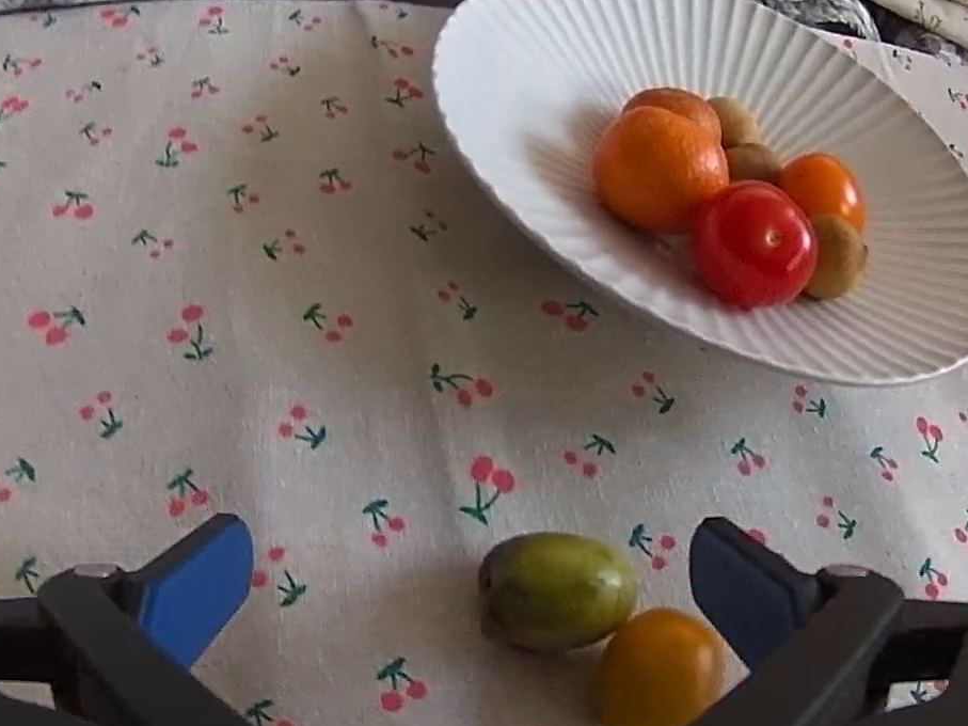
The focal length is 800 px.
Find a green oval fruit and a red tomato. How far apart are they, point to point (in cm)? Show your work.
Green oval fruit: at (555, 593), depth ≈ 16.6 cm
Red tomato: at (750, 236), depth ≈ 21.1 cm
Offset across the image ≈ 10.3 cm
Depth offset = 21.1 - 16.6 = 4.5 cm
Total distance = sqrt(offset across the image^2 + depth offset^2) = sqrt(10.3^2 + 4.5^2) = 11.2 cm
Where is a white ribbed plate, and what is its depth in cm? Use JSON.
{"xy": [537, 63], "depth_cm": 28.1}
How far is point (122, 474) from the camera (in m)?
0.186
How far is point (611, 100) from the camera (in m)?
0.296
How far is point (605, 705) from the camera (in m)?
0.162
